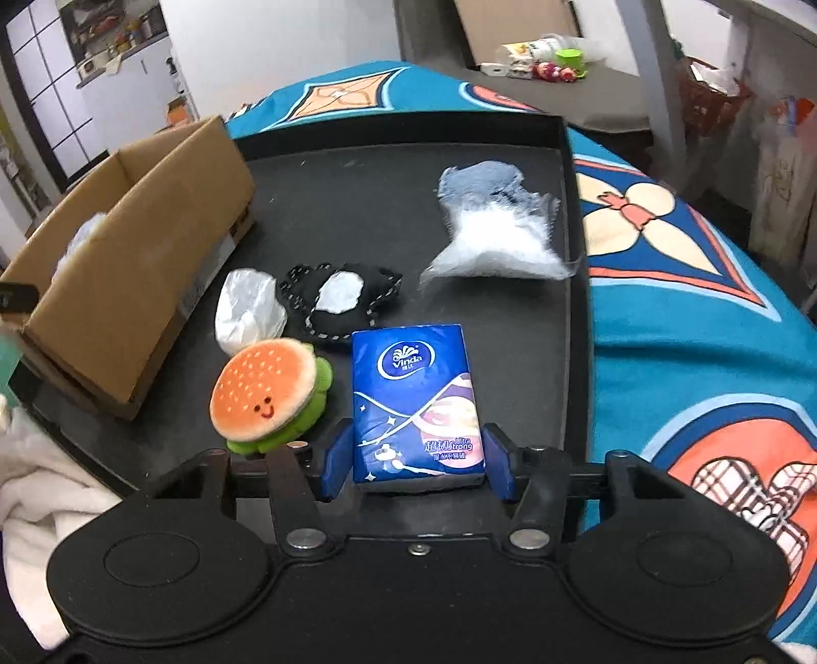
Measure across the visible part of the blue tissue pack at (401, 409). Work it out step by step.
True span: about 4.4 cm
Endpoints: (352, 412), (475, 405)
Span in pixels = sqrt((475 - 352)^2 + (412 - 405)^2) = 123 px
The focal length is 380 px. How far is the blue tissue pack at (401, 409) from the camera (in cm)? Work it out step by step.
Depth = focal length * true span / span in pixels = 380 * 4.4 / 123 = 13.6 cm
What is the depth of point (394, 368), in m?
0.141
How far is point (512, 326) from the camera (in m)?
0.192
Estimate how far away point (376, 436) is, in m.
0.126
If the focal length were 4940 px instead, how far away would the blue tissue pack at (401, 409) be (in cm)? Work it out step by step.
Depth = focal length * true span / span in pixels = 4940 * 4.4 / 123 = 176.7 cm
